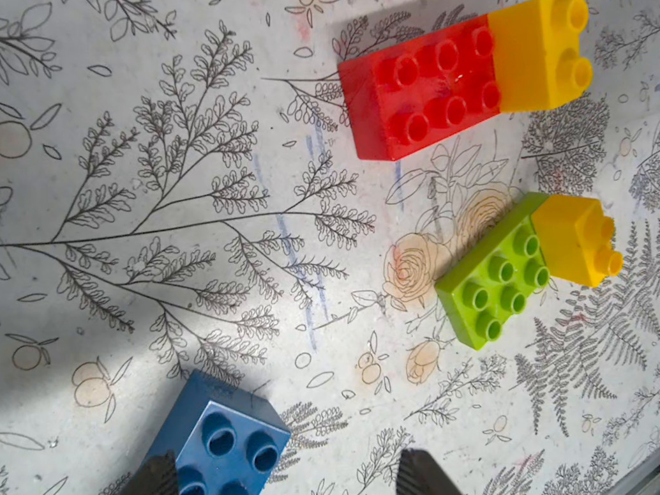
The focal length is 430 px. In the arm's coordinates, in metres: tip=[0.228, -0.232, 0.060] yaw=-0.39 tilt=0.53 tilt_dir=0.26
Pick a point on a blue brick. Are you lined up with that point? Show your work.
Blue brick: pixel (224, 476)
Spot straight below the gripper: (227, 385)
Error right in the image ≈ -0.003 m
Error up in the image ≈ -0.023 m
Image right, in the arm's axes = (cos(yaw), sin(yaw)) = (cos(-0.39), sin(-0.39)) = (0.925, -0.380)
Image up, in the arm's axes = (-sin(yaw), cos(yaw)) = (0.380, 0.925)
Move = error right × image right + error up × image up = -0.003 × (0.925, -0.380) + (-0.023) × (0.380, 0.925) = (-0.012, -0.020) m
Goal = tip + move = (0.228, -0.232) + (-0.012, -0.020) = (0.216, -0.252) m
Distance to move = √((-0.012)² + (-0.020)²) = 0.023 m
Lined up (within 0.02 m)? 0.023 ≥ 0.02, so no
